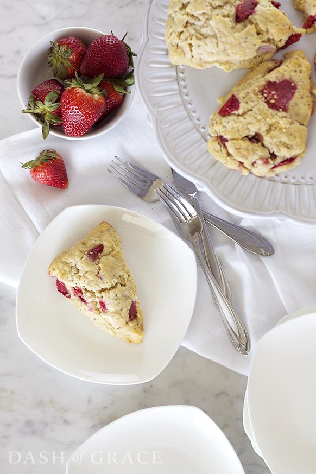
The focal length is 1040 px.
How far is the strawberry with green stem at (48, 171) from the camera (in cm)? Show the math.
Edges: (21, 167), (65, 167)
True span ~ 4.0 cm
Span in pixels = 65 - 21 = 44 px
Depth = focal length * true span / span in pixels = 1040 * 4.0 / 44 = 94.5 cm
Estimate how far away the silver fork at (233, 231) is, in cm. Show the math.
Edges: (110, 164), (269, 255)
True span ~ 17.3 cm
Span in pixels = sqrt((269 - 110)**2 + (255 - 164)**2) = 183 px
Depth = focal length * true span / span in pixels = 1040 * 17.3 / 183 = 98.3 cm
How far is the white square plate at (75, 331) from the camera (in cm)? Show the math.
Edges: (16, 294), (196, 294)
True span ~ 16.8 cm
Span in pixels = 196 - 16 = 180 px
Depth = focal length * true span / span in pixels = 1040 * 16.8 / 180 = 97.1 cm
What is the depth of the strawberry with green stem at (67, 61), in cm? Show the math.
Edges: (64, 37), (64, 80)
True span ~ 3.9 cm
Span in pixels = 80 - 37 = 43 px
Depth = focal length * true span / span in pixels = 1040 * 3.9 / 43 = 94.3 cm
